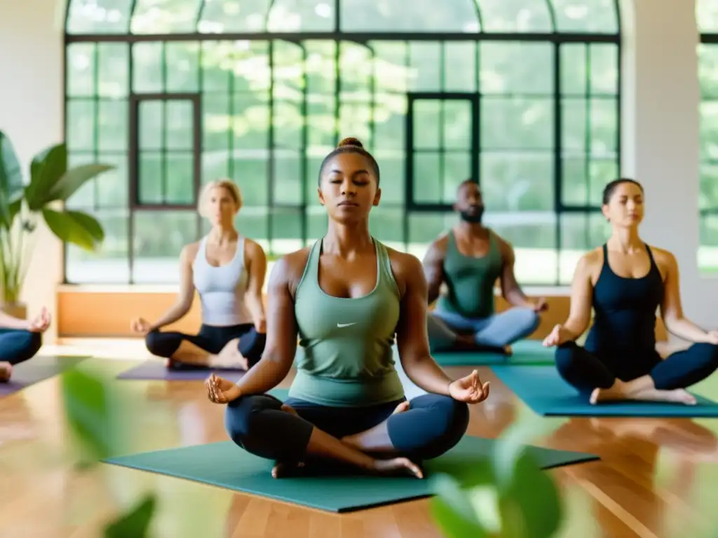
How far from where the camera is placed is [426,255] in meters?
6.13

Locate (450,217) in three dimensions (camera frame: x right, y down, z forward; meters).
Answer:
(0.70, -0.39, 8.07)

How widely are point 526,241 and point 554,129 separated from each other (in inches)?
34.5

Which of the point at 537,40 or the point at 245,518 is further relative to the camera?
the point at 537,40

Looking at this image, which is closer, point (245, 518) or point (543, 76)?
point (245, 518)

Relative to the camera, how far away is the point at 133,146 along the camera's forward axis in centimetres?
800

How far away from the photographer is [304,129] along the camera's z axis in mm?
7969

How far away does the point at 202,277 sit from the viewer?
17.8 feet

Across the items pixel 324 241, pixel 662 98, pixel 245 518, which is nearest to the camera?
pixel 245 518

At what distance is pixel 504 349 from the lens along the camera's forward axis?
611 centimetres

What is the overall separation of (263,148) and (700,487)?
5535 millimetres

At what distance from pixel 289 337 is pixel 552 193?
5.41 meters

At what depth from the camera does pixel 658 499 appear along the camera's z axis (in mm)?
2789

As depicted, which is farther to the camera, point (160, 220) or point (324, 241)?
point (160, 220)

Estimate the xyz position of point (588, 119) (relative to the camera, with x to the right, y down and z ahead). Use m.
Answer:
(1.74, -1.14, 8.05)

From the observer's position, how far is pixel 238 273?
17.7ft

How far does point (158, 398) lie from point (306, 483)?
1827 mm

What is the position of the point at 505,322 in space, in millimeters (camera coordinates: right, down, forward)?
(831, 304, 6000)

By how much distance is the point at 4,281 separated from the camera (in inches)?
268

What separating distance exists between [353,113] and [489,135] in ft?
3.45

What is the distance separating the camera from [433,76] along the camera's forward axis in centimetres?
797

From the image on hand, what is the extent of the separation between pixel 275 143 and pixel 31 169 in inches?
76.8

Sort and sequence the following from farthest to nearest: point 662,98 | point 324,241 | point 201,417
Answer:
point 662,98, point 201,417, point 324,241
